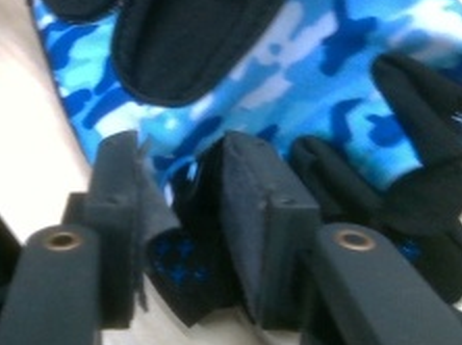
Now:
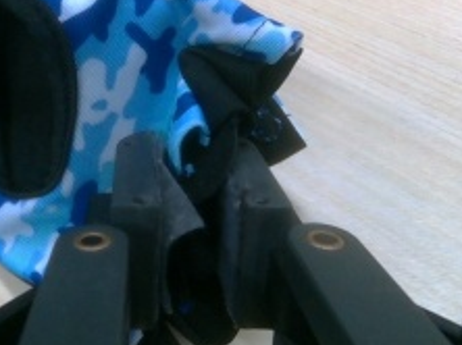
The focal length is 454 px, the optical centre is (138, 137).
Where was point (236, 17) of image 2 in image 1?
moved
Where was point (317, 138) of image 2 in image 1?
out of view
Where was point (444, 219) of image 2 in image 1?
out of view
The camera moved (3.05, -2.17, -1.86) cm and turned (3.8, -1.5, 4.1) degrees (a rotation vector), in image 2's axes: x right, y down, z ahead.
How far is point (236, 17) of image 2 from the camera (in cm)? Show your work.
In image 1: it moved, so can't triangulate
Depth by eye ≈ 8.1 cm
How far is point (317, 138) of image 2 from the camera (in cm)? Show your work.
In image 1: out of view, so can't triangulate
Depth by eye ≈ 13.7 cm
